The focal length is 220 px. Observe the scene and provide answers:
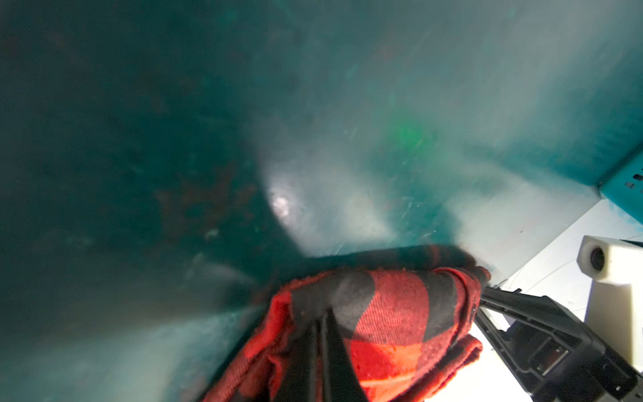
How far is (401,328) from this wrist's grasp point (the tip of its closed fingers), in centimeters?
4.0

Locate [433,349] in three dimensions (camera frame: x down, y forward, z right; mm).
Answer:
(76, 119, 61)

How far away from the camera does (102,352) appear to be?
0.199 feet

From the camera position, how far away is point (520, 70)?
6.5 centimetres

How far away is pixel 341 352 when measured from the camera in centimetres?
7.1

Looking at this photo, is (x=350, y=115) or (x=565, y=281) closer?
(x=350, y=115)

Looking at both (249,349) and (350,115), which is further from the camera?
(249,349)

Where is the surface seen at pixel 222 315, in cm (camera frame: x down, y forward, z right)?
(3.8, 7.6, -3.3)

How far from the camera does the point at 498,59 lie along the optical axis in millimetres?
58

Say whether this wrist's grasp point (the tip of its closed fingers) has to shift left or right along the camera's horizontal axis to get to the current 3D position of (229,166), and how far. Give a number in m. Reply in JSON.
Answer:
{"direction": "left", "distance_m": 0.017}

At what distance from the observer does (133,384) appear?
7.6 centimetres

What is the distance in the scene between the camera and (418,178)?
78 mm

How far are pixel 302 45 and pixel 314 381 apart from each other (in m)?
0.08

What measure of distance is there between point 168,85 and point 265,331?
78 millimetres

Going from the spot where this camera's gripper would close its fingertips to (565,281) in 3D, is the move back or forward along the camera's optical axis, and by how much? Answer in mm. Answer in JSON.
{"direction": "forward", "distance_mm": 392}

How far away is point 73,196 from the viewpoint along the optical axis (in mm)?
37

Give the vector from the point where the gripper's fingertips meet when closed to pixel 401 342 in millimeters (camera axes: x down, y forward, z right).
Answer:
(12, 9, 39)

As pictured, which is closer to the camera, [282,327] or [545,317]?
[282,327]

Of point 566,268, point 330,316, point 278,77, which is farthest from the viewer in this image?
point 566,268

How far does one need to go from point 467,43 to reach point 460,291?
5.51 inches

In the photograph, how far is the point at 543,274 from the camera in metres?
0.51

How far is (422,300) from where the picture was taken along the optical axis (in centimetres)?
11.3

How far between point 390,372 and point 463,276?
0.303ft

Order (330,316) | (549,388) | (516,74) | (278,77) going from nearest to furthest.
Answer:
(278,77) → (516,74) → (330,316) → (549,388)

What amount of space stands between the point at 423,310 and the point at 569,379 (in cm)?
17.2

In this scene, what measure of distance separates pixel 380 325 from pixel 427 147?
0.237ft

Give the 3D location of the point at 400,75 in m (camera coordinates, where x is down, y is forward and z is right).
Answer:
(-0.024, 0.049, 0.018)
